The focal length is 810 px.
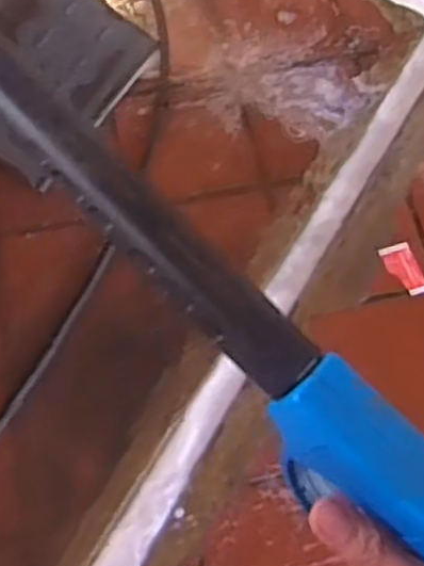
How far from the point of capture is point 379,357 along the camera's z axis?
185.1cm

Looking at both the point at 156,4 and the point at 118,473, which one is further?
the point at 156,4

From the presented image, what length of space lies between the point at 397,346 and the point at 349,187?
1.245 ft

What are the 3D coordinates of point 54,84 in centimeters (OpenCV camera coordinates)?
(-38.0, -48.0, 190.2)

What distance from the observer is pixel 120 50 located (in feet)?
6.383

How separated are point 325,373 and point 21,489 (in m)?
1.318

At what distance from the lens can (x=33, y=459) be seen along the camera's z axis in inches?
63.27

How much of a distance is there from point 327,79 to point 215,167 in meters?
0.374

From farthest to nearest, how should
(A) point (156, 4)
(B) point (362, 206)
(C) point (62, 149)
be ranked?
(A) point (156, 4) > (B) point (362, 206) > (C) point (62, 149)

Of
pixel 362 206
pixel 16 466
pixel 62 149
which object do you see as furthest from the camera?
pixel 362 206

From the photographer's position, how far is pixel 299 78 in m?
1.966

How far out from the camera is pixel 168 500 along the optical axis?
162.2 cm

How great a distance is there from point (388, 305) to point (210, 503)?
0.588 m

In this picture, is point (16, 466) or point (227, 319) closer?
point (227, 319)

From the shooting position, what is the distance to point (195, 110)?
192.0 cm

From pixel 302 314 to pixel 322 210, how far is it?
0.791 feet

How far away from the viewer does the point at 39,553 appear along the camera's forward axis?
155.6cm

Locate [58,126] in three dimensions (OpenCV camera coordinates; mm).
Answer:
(-76, -77, 389)

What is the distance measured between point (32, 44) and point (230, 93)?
0.502 meters

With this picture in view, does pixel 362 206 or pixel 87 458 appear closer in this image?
pixel 87 458

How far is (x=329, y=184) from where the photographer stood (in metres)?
1.876

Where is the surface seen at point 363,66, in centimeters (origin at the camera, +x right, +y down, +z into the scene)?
(38.4, -54.7, 199.7)

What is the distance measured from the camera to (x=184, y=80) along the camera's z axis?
1.931 meters
